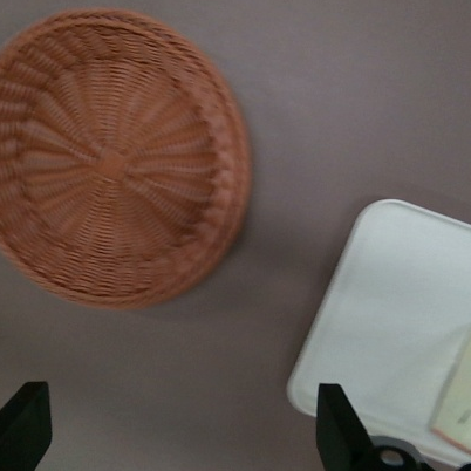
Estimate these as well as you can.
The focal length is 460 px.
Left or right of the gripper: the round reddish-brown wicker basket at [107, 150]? Left.
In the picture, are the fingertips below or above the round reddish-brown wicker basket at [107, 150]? Below.
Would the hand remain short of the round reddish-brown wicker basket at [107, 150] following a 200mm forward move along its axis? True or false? True.
